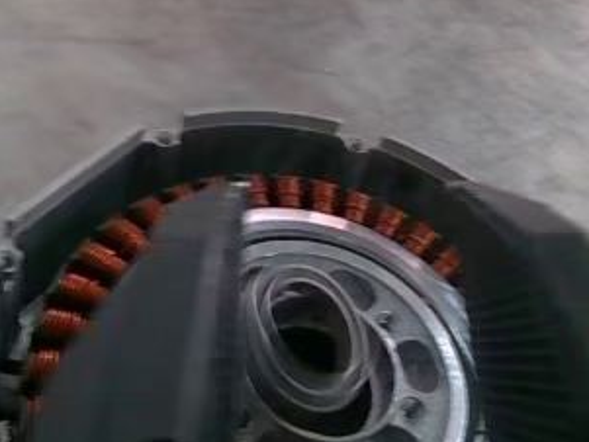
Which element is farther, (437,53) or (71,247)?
(437,53)

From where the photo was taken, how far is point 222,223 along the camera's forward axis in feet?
0.284

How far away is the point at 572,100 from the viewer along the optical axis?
0.678 ft

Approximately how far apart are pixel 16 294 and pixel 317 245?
1.63 inches

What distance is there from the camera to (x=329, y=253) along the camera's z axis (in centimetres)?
11.2

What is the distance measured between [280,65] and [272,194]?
0.224 ft

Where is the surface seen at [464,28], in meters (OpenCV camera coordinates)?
(0.048, -0.055, 0.217)

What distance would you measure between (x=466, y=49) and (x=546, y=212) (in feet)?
0.432

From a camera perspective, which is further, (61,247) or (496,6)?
(496,6)

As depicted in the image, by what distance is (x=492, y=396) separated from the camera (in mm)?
88

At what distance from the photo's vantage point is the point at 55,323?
0.319 ft

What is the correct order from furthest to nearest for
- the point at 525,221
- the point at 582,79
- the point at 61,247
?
the point at 582,79 → the point at 61,247 → the point at 525,221

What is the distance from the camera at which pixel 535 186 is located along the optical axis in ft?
0.581

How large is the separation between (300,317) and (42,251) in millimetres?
35

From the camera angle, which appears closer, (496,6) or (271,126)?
(271,126)

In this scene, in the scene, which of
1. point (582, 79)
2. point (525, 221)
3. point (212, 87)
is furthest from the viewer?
point (582, 79)

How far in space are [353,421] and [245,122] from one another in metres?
0.046

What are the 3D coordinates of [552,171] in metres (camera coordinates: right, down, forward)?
(0.061, -0.012, 0.183)

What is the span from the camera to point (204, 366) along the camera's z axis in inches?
2.54

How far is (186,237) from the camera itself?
8.4cm

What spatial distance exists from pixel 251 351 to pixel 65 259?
3.0 centimetres

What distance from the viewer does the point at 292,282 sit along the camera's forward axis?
0.105m

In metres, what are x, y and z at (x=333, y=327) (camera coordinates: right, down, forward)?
(0.005, 0.014, 0.105)
